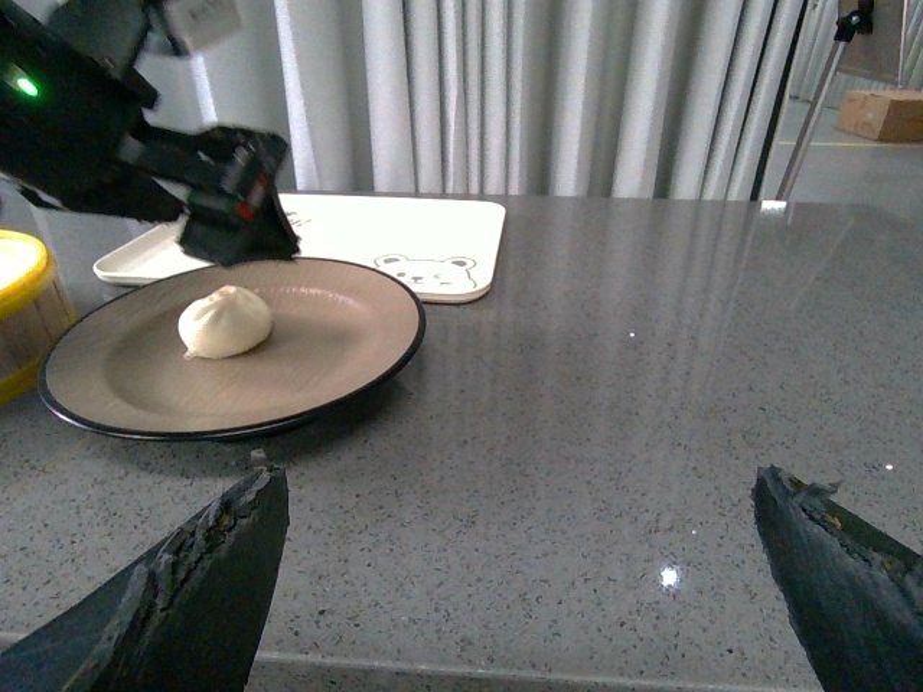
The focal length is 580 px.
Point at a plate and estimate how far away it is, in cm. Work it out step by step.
Pixel: (117, 375)
Endpoints: (41, 372), (423, 330)
Size in pixels = sqrt((423 - 41)**2 + (372 - 330)**2) = 384 px
True size ~ 21.3 cm
Depth = focal length * true size / size in pixels = 580 * 21.3 / 384 = 32.2 cm
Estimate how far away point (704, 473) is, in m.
0.31
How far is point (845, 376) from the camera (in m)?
0.40
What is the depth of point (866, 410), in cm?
36.2
